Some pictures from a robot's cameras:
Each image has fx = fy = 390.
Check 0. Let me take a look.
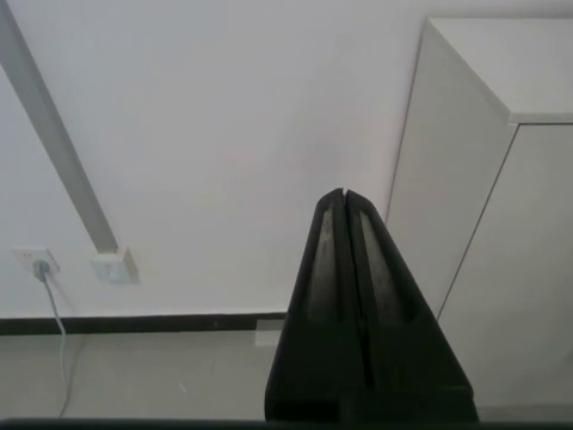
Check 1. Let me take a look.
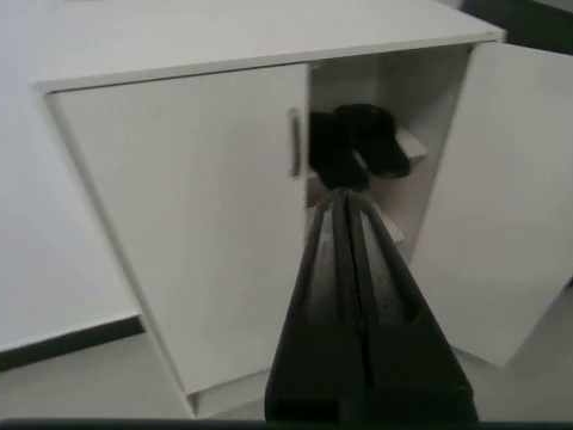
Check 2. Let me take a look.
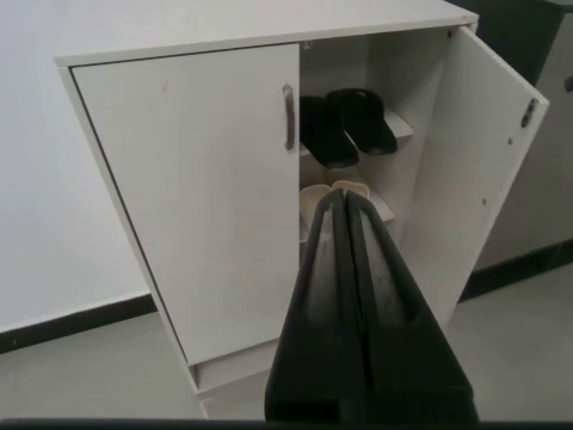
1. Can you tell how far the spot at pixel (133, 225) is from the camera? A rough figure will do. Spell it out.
Sixty centimetres
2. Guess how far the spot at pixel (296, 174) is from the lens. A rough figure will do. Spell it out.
Sixty-four centimetres
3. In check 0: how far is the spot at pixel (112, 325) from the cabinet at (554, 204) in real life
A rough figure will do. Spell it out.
One hundred nine centimetres
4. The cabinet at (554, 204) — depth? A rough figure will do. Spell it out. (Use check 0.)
Forty-two centimetres
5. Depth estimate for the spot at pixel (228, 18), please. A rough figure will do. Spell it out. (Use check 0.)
Sixty centimetres
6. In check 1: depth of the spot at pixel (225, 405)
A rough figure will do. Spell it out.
Ninety-seven centimetres
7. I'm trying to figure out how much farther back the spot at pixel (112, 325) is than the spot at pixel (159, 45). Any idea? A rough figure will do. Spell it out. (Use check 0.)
Forty-nine centimetres
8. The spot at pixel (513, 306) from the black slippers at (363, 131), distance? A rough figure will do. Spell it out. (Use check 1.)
Forty-six centimetres
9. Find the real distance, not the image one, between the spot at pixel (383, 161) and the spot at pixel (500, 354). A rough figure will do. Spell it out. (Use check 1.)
Fifty-six centimetres
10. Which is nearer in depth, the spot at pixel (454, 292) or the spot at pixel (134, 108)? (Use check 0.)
The spot at pixel (454, 292)
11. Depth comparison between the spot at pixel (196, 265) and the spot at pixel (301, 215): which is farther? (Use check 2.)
The spot at pixel (301, 215)
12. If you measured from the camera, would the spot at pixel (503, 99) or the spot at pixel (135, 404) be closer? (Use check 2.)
The spot at pixel (503, 99)
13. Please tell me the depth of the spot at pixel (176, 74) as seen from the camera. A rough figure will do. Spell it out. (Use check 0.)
Sixty-five centimetres
